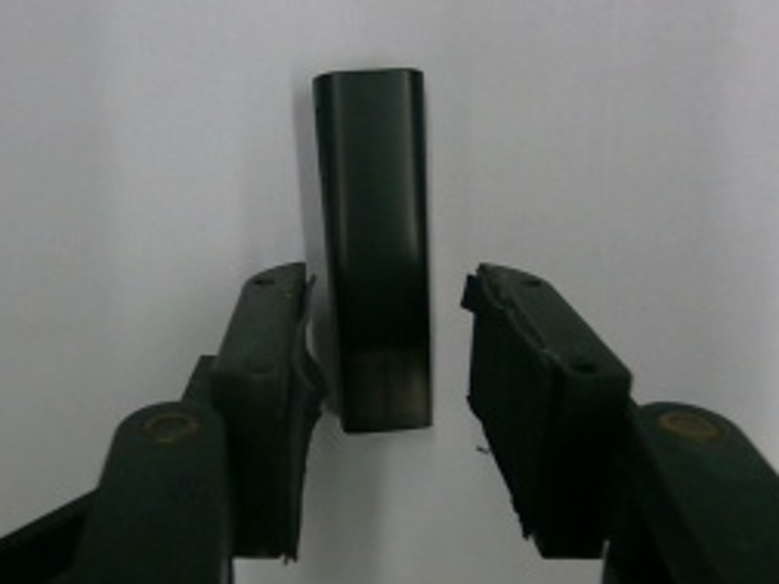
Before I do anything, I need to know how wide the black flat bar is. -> roughly 0.022m
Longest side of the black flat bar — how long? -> roughly 0.061m
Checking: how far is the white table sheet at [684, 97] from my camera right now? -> roughly 0.122m
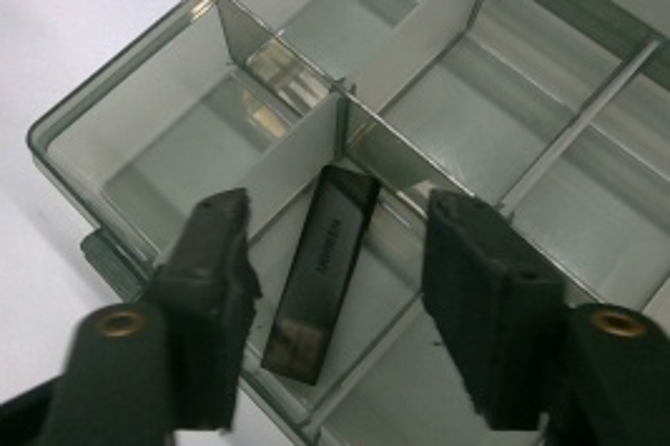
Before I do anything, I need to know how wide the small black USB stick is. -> roughly 0.016m
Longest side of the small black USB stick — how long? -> roughly 0.060m
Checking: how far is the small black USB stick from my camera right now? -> roughly 0.150m
